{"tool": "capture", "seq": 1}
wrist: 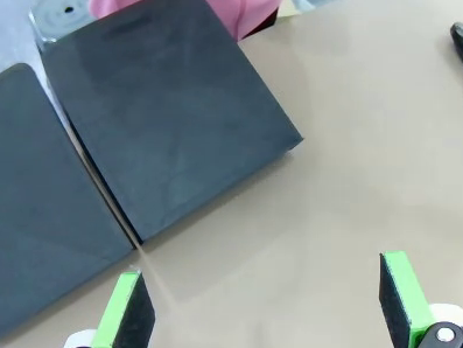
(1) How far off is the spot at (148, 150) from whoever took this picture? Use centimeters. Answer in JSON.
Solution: {"result_cm": 44.8}
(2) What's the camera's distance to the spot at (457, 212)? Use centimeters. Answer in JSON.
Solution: {"result_cm": 51.6}
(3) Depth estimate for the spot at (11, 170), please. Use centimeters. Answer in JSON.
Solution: {"result_cm": 41.1}
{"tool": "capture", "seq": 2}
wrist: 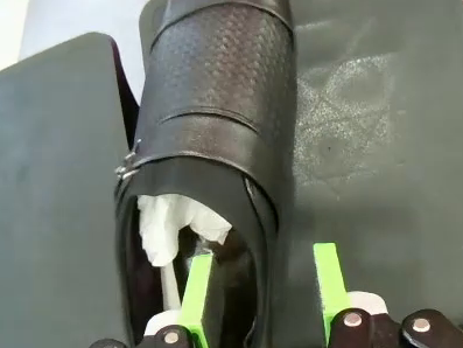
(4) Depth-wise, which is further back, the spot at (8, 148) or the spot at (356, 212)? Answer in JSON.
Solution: {"result": "spot at (8, 148)"}
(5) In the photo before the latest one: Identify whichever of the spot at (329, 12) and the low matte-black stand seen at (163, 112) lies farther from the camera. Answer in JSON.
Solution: {"result": "spot at (329, 12)"}
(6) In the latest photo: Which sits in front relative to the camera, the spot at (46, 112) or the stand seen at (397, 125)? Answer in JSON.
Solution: {"result": "stand seen at (397, 125)"}
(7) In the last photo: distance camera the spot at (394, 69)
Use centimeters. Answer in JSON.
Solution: {"result_cm": 23.5}
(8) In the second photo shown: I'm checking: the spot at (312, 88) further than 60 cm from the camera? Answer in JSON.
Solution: {"result": false}
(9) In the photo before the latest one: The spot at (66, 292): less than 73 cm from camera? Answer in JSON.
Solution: {"result": true}
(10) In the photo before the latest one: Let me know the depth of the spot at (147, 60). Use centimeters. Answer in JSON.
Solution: {"result_cm": 47.0}
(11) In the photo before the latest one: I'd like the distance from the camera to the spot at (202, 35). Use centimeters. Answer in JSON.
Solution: {"result_cm": 49.0}
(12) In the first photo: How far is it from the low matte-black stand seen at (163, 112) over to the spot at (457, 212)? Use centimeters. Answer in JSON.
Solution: {"result_cm": 40.3}
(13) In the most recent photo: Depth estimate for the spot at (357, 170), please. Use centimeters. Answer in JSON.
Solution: {"result_cm": 24.1}
